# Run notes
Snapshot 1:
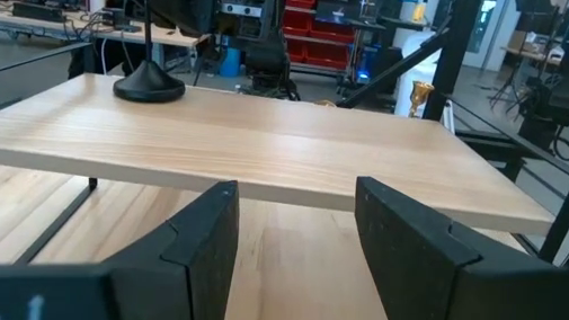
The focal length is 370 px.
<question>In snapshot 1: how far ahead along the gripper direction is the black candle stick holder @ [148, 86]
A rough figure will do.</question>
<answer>24 centimetres ahead.</answer>
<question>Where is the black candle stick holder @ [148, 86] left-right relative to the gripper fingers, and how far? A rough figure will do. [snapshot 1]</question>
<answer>Approximately 12 centimetres left.</answer>
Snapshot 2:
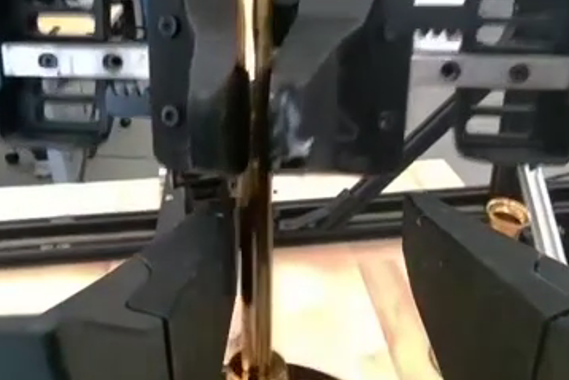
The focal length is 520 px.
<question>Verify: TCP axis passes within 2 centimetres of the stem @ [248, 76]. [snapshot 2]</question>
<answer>no</answer>
